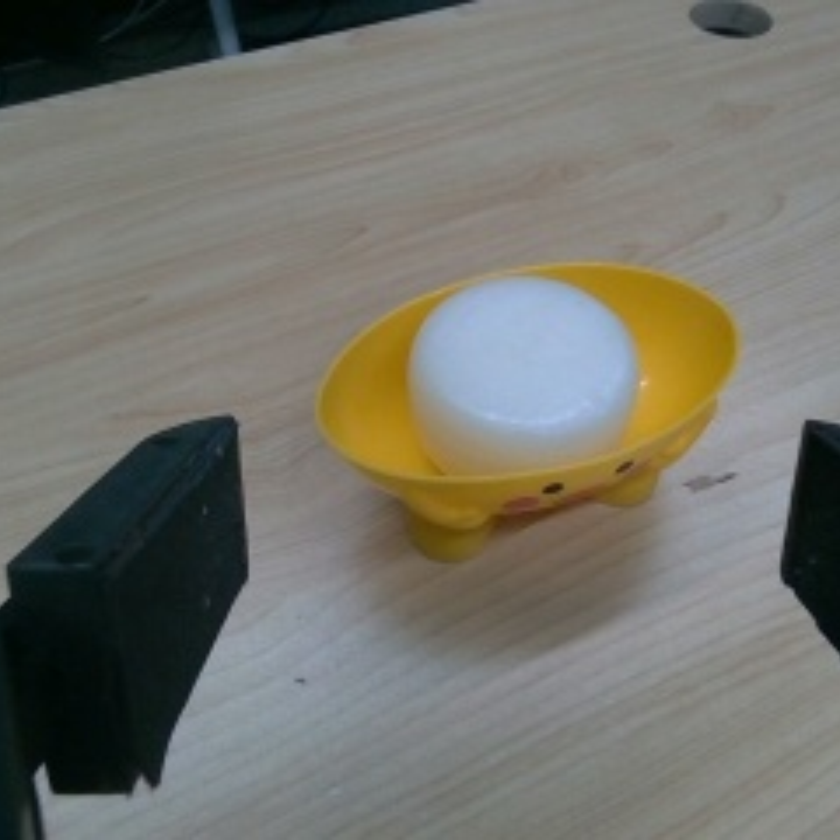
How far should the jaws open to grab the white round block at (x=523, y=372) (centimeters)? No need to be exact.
~6 cm

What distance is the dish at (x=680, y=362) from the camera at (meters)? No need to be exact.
~0.24 m

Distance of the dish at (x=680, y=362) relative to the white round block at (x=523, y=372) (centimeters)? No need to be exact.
~6 cm

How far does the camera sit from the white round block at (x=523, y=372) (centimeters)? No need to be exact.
~21 cm

